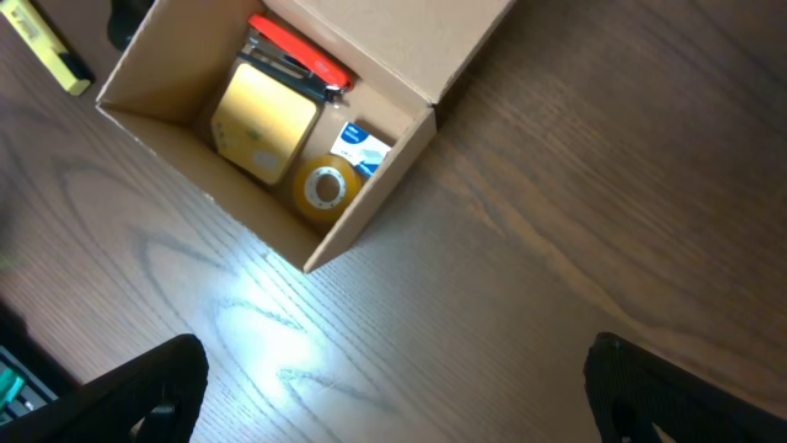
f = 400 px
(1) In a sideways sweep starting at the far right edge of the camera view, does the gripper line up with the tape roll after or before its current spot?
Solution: after
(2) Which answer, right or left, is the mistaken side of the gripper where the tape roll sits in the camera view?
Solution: right
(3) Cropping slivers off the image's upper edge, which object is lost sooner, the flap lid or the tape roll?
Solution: the flap lid
